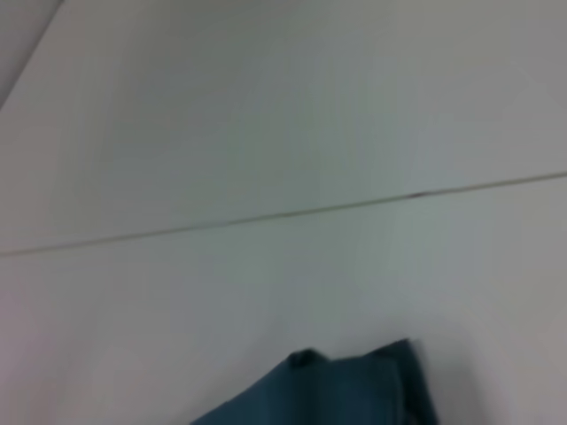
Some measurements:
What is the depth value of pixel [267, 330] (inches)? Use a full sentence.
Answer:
Pixel [267, 330] is at a depth of 14.9 inches.
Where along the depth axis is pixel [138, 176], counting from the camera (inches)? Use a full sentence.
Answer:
The distance from the camera to pixel [138, 176] is 22.6 inches.
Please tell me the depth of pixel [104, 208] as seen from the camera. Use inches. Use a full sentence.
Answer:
By my estimate, pixel [104, 208] is 22.5 inches from the camera.
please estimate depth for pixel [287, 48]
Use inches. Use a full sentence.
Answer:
The depth of pixel [287, 48] is 22.4 inches.
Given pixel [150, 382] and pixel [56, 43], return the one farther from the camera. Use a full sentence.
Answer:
Of the pair pixel [150, 382] and pixel [56, 43], the one farther out is pixel [56, 43].
